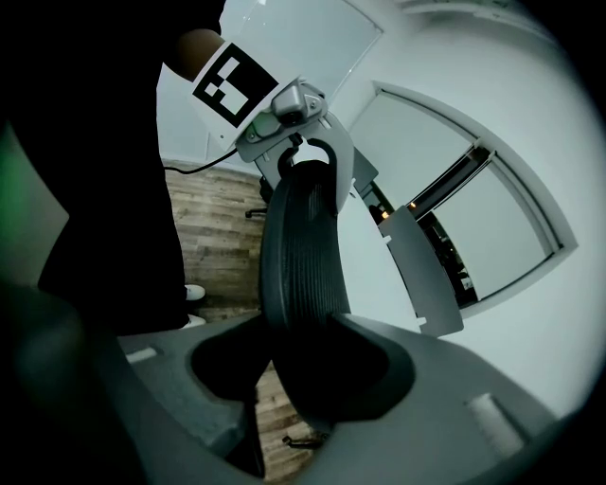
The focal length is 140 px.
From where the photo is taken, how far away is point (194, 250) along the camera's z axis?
1.025 m

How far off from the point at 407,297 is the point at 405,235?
0.392 metres

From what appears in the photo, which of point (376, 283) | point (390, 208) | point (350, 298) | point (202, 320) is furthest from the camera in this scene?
point (390, 208)

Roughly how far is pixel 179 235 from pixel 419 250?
178.9 cm

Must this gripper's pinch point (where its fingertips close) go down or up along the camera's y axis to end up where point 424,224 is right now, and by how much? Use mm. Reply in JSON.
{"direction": "up", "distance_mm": 181}

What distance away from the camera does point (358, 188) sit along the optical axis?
120.1cm

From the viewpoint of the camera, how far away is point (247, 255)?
49.63 inches

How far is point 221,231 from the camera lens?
4.061 ft

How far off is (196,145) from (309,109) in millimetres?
2090

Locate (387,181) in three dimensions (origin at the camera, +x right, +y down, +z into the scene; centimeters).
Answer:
(76.1, -54.6, 112.8)

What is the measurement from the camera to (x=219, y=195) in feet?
4.689

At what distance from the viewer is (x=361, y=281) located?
62.1cm

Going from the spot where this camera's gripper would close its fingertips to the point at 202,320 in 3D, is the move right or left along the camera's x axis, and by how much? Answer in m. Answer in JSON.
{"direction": "left", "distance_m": 0.676}

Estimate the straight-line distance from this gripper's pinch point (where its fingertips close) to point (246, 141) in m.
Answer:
0.169

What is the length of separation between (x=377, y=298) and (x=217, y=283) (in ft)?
3.615

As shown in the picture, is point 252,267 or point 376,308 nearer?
point 376,308

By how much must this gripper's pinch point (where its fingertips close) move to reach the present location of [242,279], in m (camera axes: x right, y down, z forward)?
(-0.502, 0.268, 1.023)

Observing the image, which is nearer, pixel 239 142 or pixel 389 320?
pixel 239 142

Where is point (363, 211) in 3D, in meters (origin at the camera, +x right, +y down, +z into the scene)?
(0.456, -0.230, 1.035)

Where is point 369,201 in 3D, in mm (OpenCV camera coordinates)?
(643, -393, 1289)

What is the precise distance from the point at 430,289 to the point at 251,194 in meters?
1.930

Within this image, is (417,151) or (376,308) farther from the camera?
(417,151)

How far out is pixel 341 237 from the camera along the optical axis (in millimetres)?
728

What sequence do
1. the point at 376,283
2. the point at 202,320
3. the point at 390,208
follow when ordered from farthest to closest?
the point at 390,208 > the point at 202,320 > the point at 376,283

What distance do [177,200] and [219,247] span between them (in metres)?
0.705

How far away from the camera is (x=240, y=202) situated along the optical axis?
5.048ft

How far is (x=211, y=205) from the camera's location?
132.2 cm
